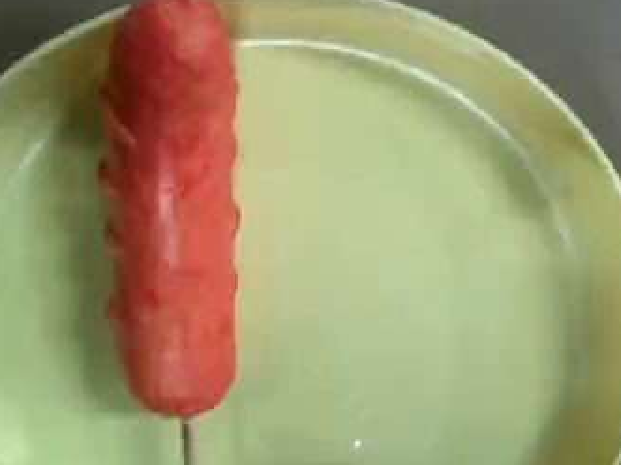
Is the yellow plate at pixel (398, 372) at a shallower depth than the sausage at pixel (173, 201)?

No.

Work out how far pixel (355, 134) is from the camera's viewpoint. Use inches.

6.8

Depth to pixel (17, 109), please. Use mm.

164

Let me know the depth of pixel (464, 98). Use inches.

6.7

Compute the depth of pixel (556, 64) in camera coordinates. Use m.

0.169

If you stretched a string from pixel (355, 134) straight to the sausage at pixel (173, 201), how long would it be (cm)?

5.3

